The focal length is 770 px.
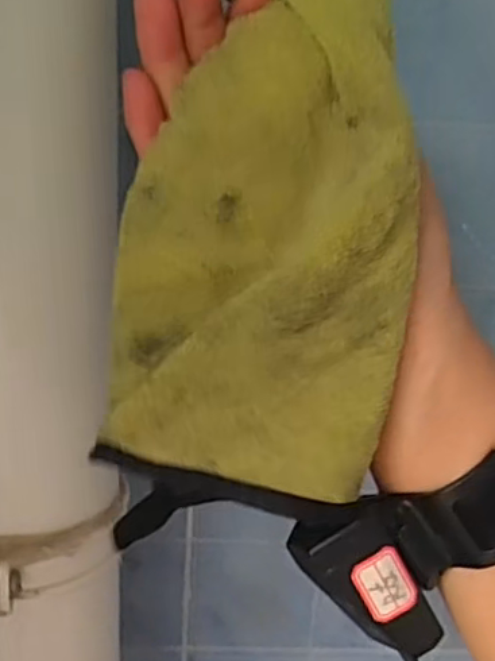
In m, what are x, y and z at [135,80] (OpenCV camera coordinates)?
(-0.040, -0.088, 0.279)

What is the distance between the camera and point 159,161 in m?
0.264

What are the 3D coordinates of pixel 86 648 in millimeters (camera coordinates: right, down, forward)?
(-91, 179, 421)

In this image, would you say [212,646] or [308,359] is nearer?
[308,359]

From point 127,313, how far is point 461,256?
0.301m

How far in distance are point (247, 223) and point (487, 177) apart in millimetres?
290

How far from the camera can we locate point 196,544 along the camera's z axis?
0.575 metres

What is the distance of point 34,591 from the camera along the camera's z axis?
1.184 feet

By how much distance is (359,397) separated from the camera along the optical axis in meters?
0.263

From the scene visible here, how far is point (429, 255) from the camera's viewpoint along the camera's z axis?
279 millimetres

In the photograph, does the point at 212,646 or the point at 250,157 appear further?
the point at 212,646

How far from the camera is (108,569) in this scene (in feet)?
1.352

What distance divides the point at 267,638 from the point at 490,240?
0.342 m

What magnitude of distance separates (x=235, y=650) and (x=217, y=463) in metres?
0.401

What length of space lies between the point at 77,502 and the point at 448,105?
1.055ft

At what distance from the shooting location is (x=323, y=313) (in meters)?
0.256

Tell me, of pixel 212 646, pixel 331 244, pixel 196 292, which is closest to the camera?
pixel 331 244

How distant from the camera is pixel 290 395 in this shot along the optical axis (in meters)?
0.259

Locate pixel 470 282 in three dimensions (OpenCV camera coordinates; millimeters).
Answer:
(146, -31, 523)

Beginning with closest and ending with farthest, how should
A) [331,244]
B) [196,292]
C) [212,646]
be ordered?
[331,244] → [196,292] → [212,646]

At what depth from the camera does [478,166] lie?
500 millimetres

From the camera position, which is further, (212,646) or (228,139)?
(212,646)

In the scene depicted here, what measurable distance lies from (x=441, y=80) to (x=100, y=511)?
1.056 feet
